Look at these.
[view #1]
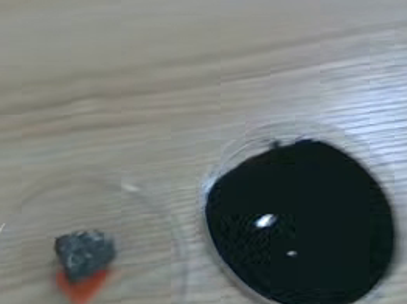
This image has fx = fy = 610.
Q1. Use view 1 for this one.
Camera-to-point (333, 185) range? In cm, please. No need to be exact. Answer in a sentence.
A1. In camera coordinates, point (333, 185) has a depth of 29 centimeters.

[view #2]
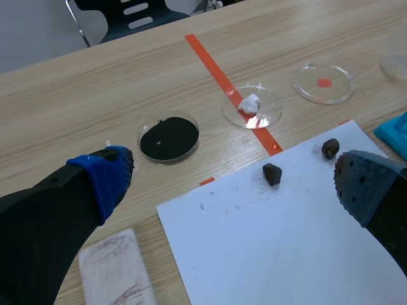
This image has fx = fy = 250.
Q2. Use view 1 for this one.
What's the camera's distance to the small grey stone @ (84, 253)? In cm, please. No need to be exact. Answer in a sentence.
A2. The distance between the lens and the small grey stone @ (84, 253) is 26 centimeters.

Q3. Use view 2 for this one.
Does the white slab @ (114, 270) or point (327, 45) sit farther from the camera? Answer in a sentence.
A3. Given the white slab @ (114, 270) and point (327, 45), the farther one from the lens is point (327, 45).

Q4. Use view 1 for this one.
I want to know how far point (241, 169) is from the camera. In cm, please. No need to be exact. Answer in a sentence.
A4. The depth of point (241, 169) is 29 centimeters.

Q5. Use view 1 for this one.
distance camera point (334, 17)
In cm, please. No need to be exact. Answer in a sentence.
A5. In camera coordinates, point (334, 17) has a depth of 34 centimeters.

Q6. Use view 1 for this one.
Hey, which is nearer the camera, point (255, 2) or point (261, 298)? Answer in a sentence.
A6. When point (255, 2) and point (261, 298) are compared by distance to the camera, the closer is point (261, 298).

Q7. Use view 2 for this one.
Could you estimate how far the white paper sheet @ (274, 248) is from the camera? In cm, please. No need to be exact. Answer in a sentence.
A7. The distance from the camera to the white paper sheet @ (274, 248) comes out to 27 centimeters.

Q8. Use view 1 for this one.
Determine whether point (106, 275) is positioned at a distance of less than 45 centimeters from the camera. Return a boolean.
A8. True

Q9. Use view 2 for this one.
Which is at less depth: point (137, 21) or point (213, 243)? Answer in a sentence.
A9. In the depth comparison of point (137, 21) and point (213, 243), the closer one is point (213, 243).

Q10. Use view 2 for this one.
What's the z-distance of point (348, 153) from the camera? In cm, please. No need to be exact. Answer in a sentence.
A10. The distance from the camera to point (348, 153) is 10 centimeters.

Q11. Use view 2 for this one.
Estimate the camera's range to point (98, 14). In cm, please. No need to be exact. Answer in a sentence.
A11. Point (98, 14) lies at roughly 97 centimeters from the camera.

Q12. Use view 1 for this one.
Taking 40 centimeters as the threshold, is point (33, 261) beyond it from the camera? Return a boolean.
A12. False

